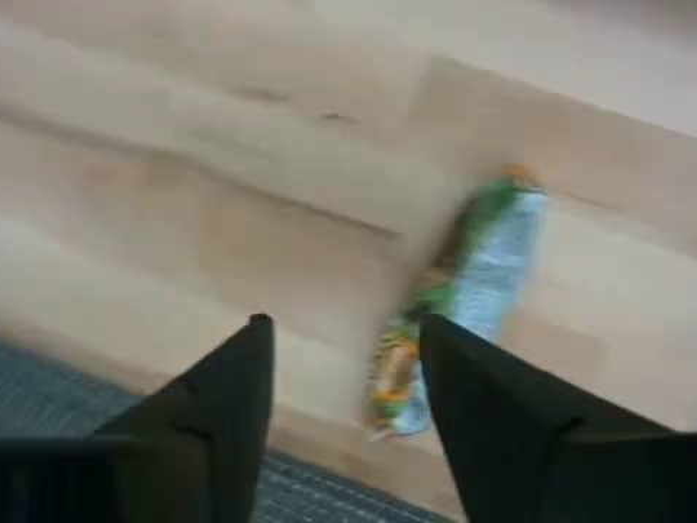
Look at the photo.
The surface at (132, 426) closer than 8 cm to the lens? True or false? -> true
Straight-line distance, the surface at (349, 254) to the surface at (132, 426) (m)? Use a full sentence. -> The actual distance between the surface at (349, 254) and the surface at (132, 426) is close to 0.154 m.
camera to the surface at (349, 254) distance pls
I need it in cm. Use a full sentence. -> The surface at (349, 254) appears at a camera distance of 20.7 cm.
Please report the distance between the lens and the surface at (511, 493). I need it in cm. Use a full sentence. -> The surface at (511, 493) sits 7.2 cm from the camera.
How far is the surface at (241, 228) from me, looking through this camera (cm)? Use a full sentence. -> The camera is separated from the surface at (241, 228) by 20.8 cm.
